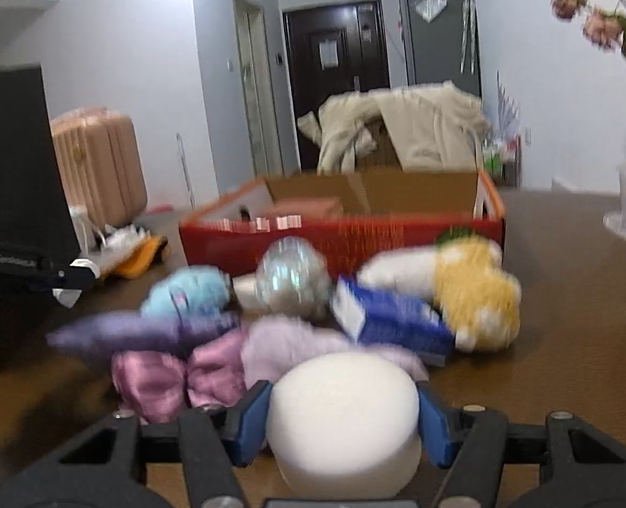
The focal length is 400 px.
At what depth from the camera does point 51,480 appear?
5.0cm

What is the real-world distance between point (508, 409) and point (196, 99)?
2994 mm

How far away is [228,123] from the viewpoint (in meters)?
3.18

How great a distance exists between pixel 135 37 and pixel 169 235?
9.255 ft

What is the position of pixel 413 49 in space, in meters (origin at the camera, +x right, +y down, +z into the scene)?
(0.729, -1.591, 2.739)

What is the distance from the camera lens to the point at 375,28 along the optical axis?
13.743ft

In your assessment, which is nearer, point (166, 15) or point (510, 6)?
point (510, 6)

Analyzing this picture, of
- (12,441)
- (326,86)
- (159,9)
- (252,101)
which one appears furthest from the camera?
(326,86)

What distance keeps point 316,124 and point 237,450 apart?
4.164ft

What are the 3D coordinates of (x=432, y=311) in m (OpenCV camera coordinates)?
(0.091, 0.043, 0.296)

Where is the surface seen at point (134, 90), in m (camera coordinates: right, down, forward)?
(-1.420, -1.316, 2.782)

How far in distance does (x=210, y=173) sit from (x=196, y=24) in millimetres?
1171

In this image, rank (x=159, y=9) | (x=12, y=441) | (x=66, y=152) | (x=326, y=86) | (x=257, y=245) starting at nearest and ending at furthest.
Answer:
1. (x=12, y=441)
2. (x=257, y=245)
3. (x=66, y=152)
4. (x=159, y=9)
5. (x=326, y=86)

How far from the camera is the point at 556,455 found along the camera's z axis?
0.202 feet

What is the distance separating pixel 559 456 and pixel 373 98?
1.25m

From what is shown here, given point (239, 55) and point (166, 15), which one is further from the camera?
point (239, 55)

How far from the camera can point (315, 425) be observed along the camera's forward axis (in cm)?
11.0

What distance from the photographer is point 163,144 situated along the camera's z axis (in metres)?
2.92

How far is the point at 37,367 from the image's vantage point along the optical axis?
1.064 feet

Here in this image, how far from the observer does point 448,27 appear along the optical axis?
259.0 cm

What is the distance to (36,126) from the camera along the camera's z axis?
1.436 feet

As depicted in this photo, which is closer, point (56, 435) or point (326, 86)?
point (56, 435)

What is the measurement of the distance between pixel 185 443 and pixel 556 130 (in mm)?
1653
